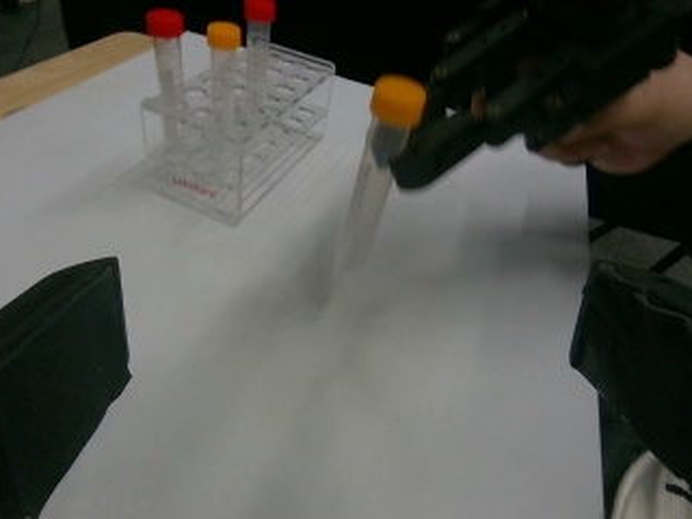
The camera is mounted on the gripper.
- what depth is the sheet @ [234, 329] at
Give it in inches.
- Maybe 10.8 in.
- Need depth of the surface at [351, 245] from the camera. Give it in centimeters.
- Depth: 24.9 cm.
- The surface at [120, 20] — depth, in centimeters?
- Approximately 134.4 cm.
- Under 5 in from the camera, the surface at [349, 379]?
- no
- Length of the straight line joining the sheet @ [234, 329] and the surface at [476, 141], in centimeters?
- Best guess: 16.7 cm.
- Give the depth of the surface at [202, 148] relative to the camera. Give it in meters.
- The surface at [202, 148] sits about 0.316 m away.
